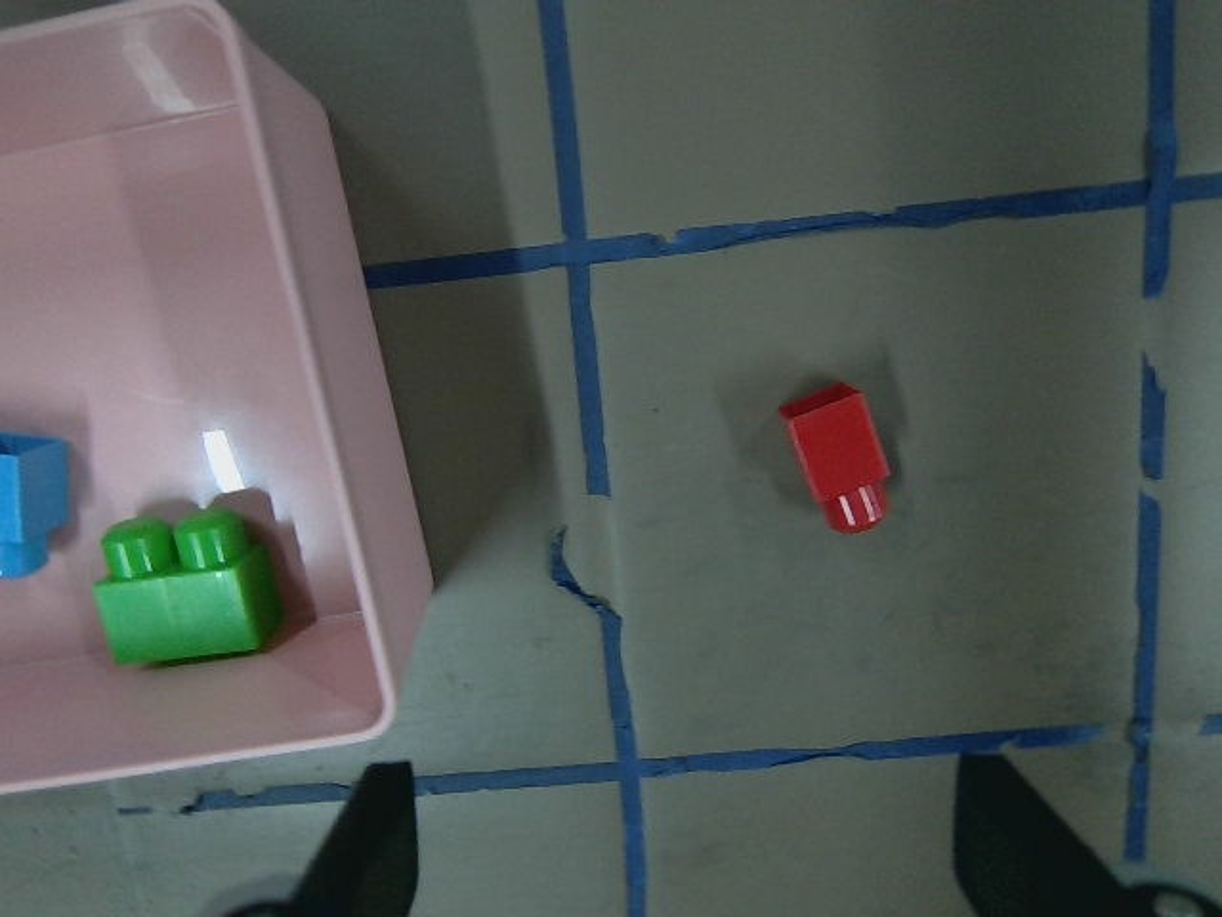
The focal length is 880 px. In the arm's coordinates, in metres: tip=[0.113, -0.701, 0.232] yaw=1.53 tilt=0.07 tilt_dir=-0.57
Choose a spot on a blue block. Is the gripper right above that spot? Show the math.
Blue block: at (31, 459)
Spot straight below the gripper: (662, 511)
Error right in the image ≈ -0.261 m
Error up in the image ≈ 0.030 m
Image right, in the arm's axes = (cos(yaw), sin(yaw)) = (cos(1.53), sin(1.53)) = (0.041, 0.999)
Image up, in the arm's axes = (-sin(yaw), cos(yaw)) = (-0.999, 0.041)
Move = error right × image right + error up × image up = -0.261 × (0.041, 0.999) + 0.030 × (-0.999, 0.041) = (-0.041, -0.260) m
Goal = tip + move = (0.113, -0.701) + (-0.041, -0.260) = (0.072, -0.961) m
Distance to move = √((-0.041)² + (-0.260)²) = 0.263 m
Lined up (within 0.02 m)? 0.263 ≥ 0.02, so no
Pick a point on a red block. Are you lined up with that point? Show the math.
Red block: at (846, 469)
Spot straight below the gripper: (662, 511)
Error right in the image ≈ 0.073 m
Error up in the image ≈ 0.024 m
Image right, in the arm's axes = (cos(yaw), sin(yaw)) = (cos(1.53), sin(1.53)) = (0.041, 0.999)
Image up, in the arm's axes = (-sin(yaw), cos(yaw)) = (-0.999, 0.041)
Move = error right × image right + error up × image up = 0.073 × (0.041, 0.999) + 0.024 × (-0.999, 0.041) = (-0.021, 0.074) m
Goal = tip + move = (0.113, -0.701) + (-0.021, 0.074) = (0.092, -0.627) m
Distance to move = √((-0.021)² + 0.074²) = 0.077 m
Lined up (within 0.02 m)? 0.077 ≥ 0.02, so no
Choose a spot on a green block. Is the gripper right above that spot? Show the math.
Green block: at (188, 593)
Spot straight below the gripper: (662, 511)
Error right in the image ≈ -0.198 m
Error up in the image ≈ -0.026 m
Image right, in the arm's axes = (cos(yaw), sin(yaw)) = (cos(1.53), sin(1.53)) = (0.041, 0.999)
Image up, in the arm's axes = (-sin(yaw), cos(yaw)) = (-0.999, 0.041)
Move = error right × image right + error up × image up = -0.198 × (0.041, 0.999) + (-0.026) × (-0.999, 0.041) = (0.018, -0.199) m
Goal = tip + move = (0.113, -0.701) + (0.018, -0.199) = (0.131, -0.900) m
Distance to move = √(0.018² + (-0.199)²) = 0.200 m
Lined up (within 0.02 m)? 0.200 ≥ 0.02, so no
